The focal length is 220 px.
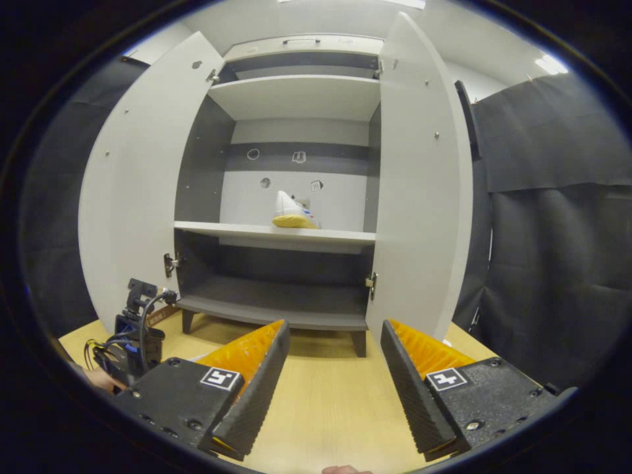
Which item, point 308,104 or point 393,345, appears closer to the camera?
point 393,345

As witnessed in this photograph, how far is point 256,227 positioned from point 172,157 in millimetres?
283

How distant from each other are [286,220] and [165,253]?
292 millimetres

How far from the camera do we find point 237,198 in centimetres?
68.3

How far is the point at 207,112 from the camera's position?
1.478ft

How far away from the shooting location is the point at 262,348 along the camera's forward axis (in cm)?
10.6

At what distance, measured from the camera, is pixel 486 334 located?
74.1 cm

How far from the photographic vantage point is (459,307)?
0.882 meters

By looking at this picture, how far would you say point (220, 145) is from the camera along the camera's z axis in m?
0.597

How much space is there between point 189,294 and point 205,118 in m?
0.550

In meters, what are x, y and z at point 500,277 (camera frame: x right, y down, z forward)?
(0.923, 0.227, 0.738)

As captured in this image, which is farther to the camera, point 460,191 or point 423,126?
point 423,126

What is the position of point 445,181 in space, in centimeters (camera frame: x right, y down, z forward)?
(11.5, -5.8, 15.7)

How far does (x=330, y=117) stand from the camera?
24.64 inches

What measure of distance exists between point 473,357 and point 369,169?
70.4 cm

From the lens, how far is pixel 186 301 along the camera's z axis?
0.415 m

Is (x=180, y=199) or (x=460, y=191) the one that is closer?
(x=460, y=191)
